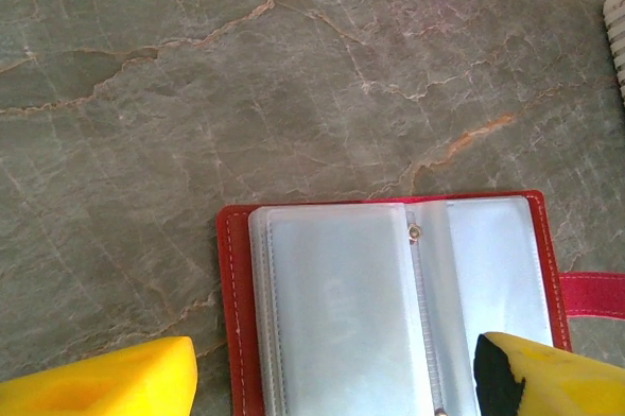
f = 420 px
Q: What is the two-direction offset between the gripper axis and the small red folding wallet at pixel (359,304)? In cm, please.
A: 0.9 centimetres to the right / 2.3 centimetres down
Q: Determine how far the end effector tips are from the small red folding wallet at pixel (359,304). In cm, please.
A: 5.3 centimetres
